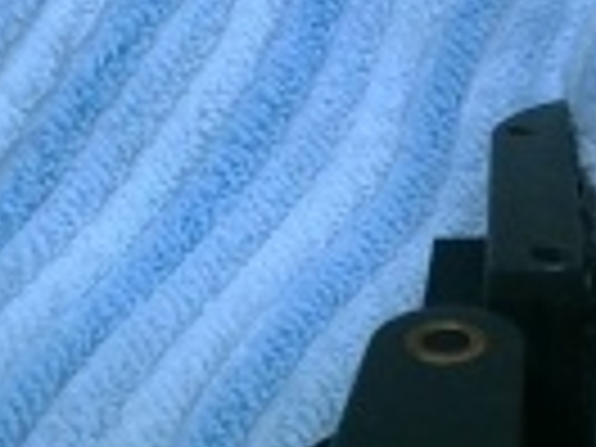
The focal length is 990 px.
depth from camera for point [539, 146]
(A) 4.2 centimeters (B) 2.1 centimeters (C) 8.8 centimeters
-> C
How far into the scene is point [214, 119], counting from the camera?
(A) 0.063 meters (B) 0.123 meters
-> B
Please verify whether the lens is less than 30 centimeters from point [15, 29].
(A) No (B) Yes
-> B
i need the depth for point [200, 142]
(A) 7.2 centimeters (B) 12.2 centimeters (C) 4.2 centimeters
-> B
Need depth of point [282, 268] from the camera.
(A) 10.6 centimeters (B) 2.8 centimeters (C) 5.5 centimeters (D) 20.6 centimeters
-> A
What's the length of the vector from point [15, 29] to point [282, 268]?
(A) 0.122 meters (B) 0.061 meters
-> B
